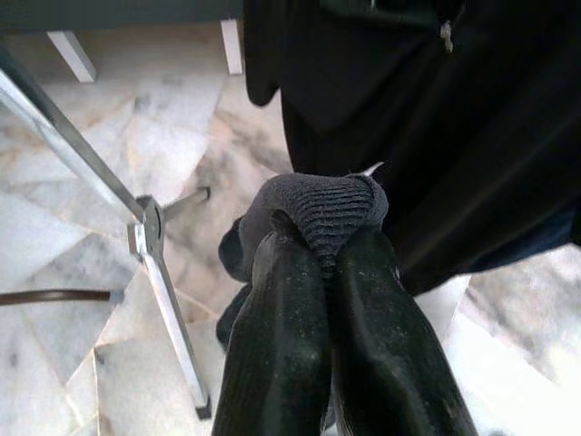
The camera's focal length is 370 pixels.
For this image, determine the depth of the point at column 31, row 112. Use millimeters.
Approximately 257 mm.

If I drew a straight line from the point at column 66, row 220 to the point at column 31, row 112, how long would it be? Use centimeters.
Looks like 67.2 cm.

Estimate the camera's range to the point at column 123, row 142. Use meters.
0.929 m or so.

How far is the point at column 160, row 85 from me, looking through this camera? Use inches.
Its depth is about 39.9 in.

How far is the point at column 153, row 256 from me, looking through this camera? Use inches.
Approximately 18.3 in.

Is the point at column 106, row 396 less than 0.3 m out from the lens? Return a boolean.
false

